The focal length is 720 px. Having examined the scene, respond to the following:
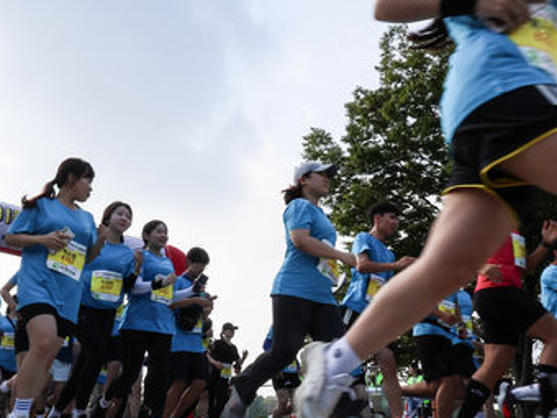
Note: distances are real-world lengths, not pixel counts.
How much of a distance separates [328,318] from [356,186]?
549 inches

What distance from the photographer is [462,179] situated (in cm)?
193

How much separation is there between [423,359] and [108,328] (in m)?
3.22

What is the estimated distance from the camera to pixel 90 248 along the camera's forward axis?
617 centimetres

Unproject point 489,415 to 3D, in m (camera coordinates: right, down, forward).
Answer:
(2.30, 2.24, 7.86)

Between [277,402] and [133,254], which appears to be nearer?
[133,254]

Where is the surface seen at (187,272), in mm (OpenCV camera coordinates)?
(-1057, 743, 8783)

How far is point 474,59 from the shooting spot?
1.83 meters

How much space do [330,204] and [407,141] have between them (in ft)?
9.34

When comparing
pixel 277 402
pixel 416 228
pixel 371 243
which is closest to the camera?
pixel 371 243

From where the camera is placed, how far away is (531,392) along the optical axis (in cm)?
489

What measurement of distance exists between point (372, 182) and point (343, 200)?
957 millimetres

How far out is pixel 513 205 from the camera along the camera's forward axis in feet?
6.20

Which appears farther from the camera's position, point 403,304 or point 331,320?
point 331,320

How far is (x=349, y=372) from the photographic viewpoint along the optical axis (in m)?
1.95

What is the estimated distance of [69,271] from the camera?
580 cm

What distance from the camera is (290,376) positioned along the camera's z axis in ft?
37.8

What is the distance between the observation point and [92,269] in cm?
748

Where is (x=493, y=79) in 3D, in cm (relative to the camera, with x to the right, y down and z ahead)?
(54, -33, 175)

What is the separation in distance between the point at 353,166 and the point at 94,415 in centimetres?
1149

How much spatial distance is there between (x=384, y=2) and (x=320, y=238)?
4.25m

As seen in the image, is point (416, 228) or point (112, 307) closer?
point (112, 307)

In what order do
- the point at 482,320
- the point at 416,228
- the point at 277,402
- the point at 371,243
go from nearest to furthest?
the point at 482,320 → the point at 371,243 → the point at 277,402 → the point at 416,228
